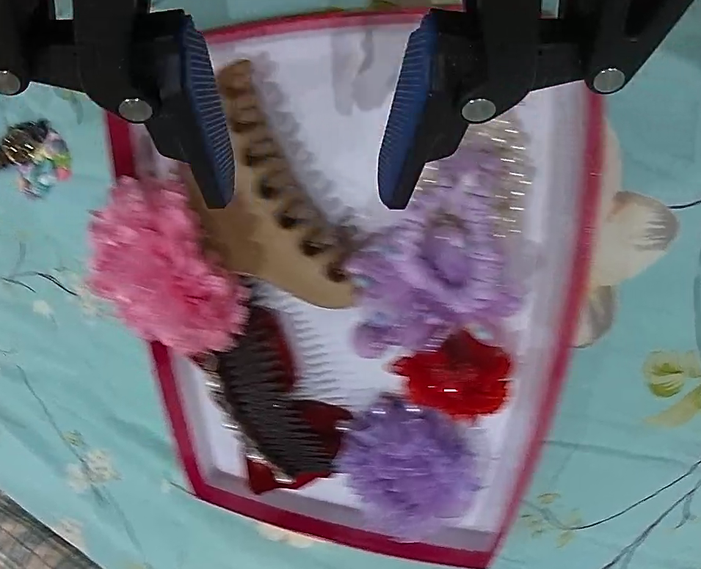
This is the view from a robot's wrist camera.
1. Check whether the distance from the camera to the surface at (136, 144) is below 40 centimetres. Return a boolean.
true
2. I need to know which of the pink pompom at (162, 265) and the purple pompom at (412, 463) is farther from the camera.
the purple pompom
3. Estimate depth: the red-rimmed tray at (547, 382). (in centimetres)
about 18.9 centimetres
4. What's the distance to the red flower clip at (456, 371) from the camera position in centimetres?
about 18.4 centimetres
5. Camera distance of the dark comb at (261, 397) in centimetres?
about 22.9 centimetres
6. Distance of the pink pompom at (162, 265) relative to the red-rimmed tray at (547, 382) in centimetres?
about 17.4 centimetres
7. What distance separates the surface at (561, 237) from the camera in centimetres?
about 17.3 centimetres
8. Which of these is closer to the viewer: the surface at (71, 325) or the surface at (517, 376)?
the surface at (517, 376)
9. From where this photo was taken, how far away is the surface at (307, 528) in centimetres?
about 26.7 centimetres
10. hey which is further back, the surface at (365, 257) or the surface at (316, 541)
the surface at (316, 541)
